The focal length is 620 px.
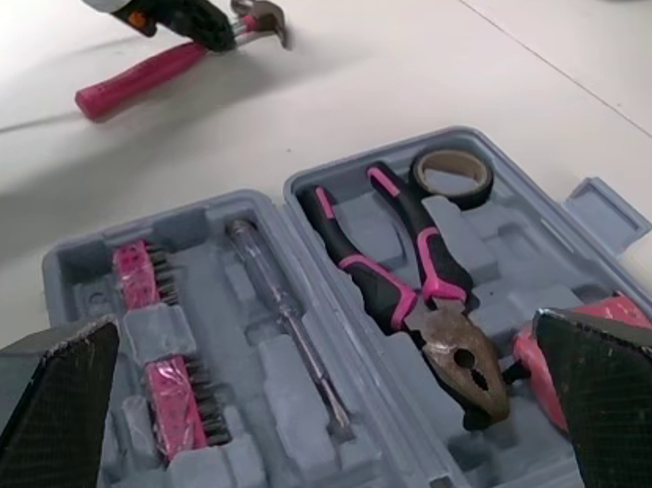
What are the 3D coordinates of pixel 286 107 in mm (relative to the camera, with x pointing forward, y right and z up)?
(415, -27, 90)

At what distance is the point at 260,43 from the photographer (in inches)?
18.78

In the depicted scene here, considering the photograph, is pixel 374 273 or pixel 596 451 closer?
pixel 596 451

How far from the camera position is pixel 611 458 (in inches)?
3.26

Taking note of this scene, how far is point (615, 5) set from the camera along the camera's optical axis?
503mm

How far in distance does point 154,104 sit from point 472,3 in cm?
26.7

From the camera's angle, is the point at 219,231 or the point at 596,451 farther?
the point at 219,231

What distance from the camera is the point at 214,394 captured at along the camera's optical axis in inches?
9.82

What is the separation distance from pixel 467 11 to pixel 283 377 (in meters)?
0.369

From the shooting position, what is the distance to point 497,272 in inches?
11.53

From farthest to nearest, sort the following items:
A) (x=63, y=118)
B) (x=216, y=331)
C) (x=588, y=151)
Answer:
(x=63, y=118) → (x=588, y=151) → (x=216, y=331)

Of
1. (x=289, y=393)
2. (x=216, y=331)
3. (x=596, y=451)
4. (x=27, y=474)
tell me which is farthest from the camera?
(x=216, y=331)

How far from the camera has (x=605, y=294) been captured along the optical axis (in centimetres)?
28.0

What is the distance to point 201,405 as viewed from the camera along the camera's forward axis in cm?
24.2

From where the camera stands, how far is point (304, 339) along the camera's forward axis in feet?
0.859

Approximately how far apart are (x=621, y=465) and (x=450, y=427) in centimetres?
15.8

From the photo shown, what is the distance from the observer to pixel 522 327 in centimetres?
26.7

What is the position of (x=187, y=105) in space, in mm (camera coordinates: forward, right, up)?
(422, -96, 94)

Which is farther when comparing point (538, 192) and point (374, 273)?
point (538, 192)

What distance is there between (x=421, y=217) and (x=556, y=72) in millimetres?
195

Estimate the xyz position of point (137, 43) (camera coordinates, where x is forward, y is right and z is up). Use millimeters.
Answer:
(484, -150, 159)

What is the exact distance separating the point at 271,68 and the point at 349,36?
0.070 meters

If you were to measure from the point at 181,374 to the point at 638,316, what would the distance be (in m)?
0.192
